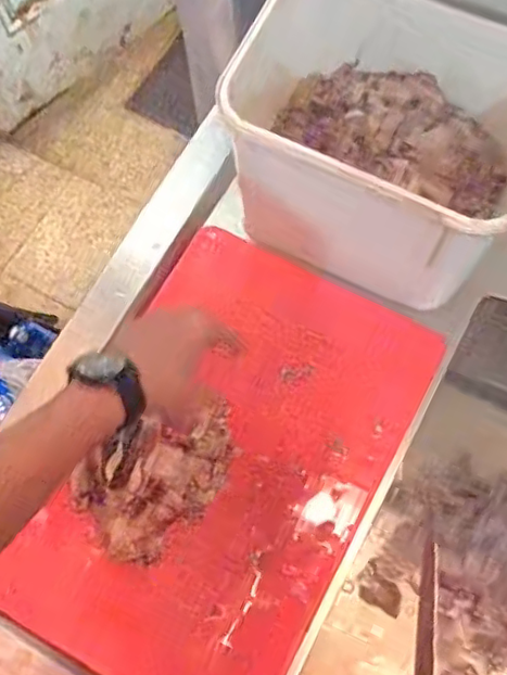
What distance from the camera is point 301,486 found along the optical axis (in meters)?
0.622

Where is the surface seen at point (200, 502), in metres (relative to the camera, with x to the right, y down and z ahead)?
(-0.051, 0.158, 0.604)

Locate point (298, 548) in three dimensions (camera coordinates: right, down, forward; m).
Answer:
(0.043, 0.202, 0.604)

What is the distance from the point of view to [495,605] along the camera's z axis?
0.797m

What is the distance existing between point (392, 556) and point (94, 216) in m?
1.165

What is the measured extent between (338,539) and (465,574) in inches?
12.07

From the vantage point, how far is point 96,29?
1705 mm

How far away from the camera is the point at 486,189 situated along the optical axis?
66.5 cm

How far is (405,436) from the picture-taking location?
2.085ft

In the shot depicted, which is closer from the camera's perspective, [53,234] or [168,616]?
[168,616]

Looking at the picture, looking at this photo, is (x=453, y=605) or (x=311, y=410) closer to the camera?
(x=311, y=410)

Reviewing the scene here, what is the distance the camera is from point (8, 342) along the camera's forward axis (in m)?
1.008

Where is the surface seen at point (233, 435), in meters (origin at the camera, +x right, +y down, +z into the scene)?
(-0.019, 0.097, 0.628)

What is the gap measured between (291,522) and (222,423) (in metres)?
0.117

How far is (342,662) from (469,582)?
19.3 cm

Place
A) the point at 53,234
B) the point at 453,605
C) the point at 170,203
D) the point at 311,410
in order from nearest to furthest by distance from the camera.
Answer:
the point at 311,410, the point at 170,203, the point at 453,605, the point at 53,234

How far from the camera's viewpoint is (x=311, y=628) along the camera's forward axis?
0.585m

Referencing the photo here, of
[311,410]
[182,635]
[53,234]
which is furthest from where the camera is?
[53,234]

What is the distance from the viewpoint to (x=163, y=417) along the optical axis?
0.608 meters

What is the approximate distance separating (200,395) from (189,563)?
0.522ft

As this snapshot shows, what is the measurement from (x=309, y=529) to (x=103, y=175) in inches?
55.51

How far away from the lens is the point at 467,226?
0.519m

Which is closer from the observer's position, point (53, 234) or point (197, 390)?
point (197, 390)
